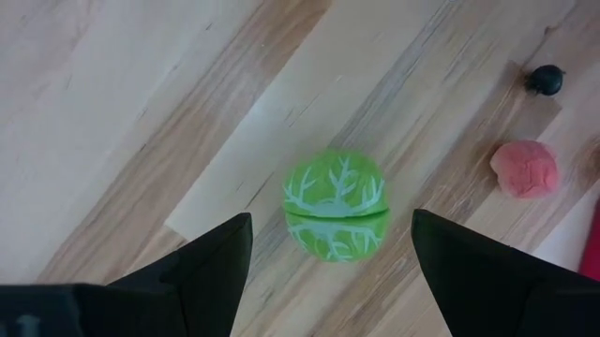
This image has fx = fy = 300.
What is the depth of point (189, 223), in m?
0.17
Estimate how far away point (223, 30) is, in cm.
15.6
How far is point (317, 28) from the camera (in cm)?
15.7
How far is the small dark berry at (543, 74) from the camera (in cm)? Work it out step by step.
Actual size ≈ 1.5 cm
Edges: (540, 94), (546, 64)
Size in pixels = sqrt((546 - 540)^2 + (94 - 64)^2) = 31 px
Distance from the camera = focal length * actual size / size in pixels = 300 * 1.5 / 31 = 14.5 cm
